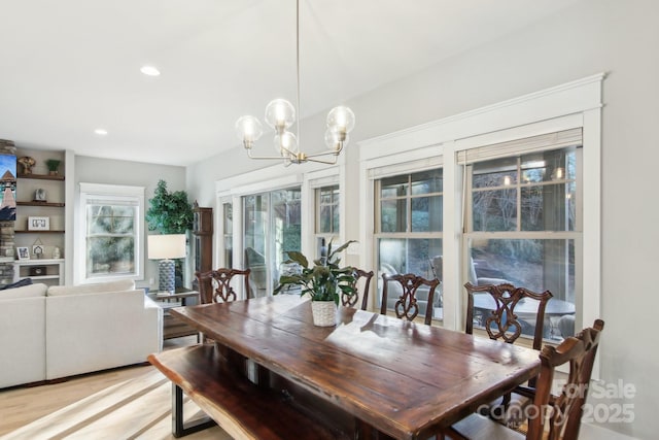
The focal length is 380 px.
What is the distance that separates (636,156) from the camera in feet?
6.98

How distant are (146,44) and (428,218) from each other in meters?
2.67

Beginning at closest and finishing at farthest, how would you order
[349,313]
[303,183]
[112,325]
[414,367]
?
1. [414,367]
2. [349,313]
3. [112,325]
4. [303,183]

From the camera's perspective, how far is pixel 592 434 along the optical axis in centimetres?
228

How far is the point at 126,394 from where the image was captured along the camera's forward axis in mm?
3148

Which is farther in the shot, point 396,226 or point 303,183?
point 303,183

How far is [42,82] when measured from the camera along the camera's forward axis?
11.7 feet

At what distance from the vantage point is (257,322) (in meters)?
2.34

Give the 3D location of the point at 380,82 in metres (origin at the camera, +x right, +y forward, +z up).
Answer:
(0.48, 3.57, 1.29)

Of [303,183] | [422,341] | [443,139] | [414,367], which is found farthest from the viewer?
[303,183]

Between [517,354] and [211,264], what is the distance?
5.92 m

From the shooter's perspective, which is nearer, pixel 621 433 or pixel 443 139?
pixel 621 433

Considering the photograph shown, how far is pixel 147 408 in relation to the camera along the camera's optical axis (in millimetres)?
2893

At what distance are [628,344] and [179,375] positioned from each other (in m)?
2.65

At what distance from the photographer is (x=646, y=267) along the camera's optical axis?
208 cm

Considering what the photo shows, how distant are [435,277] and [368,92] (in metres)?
1.93

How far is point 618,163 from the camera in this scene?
7.20 ft

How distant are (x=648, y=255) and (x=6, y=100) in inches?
225

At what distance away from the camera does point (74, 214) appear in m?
6.54

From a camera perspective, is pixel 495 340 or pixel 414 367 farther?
pixel 495 340

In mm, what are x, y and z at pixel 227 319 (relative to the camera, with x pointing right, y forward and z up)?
(-653, 2404, -637)

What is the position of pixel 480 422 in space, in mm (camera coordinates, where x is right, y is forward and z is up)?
(692, 1731, -931)

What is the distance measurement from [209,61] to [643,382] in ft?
12.2
